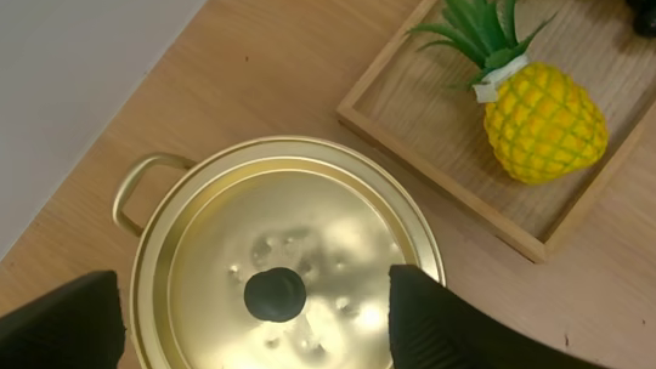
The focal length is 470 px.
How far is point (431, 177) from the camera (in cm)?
29.5
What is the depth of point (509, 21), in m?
0.271
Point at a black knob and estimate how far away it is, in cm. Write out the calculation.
Pixel: (275, 293)
Endpoints: (275, 268), (275, 321)
Apparent size = 321 − 268 = 53 px
Physical size ≈ 2.4 cm
Distance from the camera = focal length × physical size / apparent size = 470 × 2.4 / 53 = 21.3 cm
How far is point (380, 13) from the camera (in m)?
0.346
